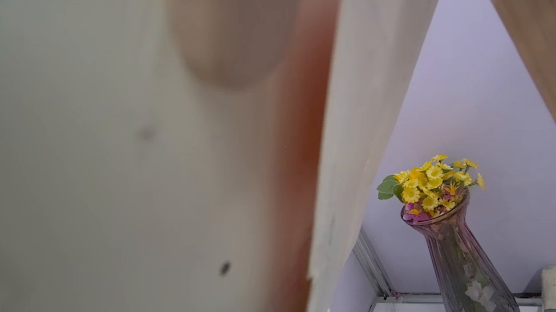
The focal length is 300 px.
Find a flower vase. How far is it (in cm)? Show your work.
Pixel: (482, 310)
Edges: (438, 282), (489, 260)
Apparent size = √((489 - 438)² + (282 - 260)²) = 56 px
Physical size ≈ 7.9 cm
Distance from the camera = focal length × physical size / apparent size = 300 × 7.9 / 56 = 42.3 cm
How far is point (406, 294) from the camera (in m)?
0.652
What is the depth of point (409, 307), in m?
0.587
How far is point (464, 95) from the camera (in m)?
0.447
